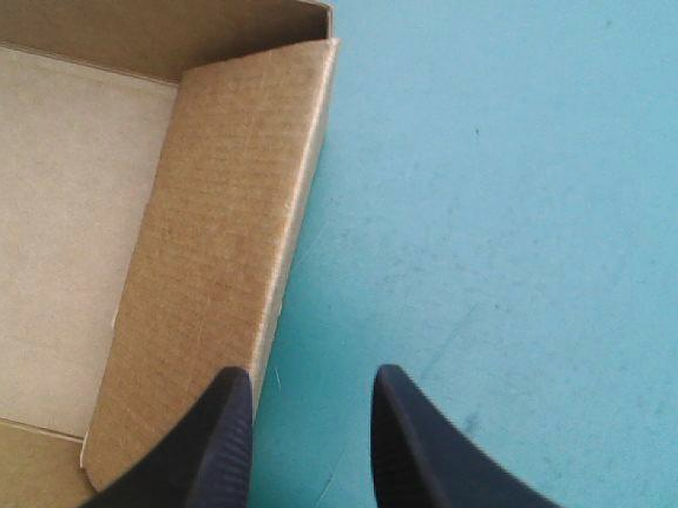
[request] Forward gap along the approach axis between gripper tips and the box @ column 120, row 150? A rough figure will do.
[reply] 18 cm
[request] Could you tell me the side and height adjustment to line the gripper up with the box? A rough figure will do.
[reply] left by 9 cm, then up by 2 cm
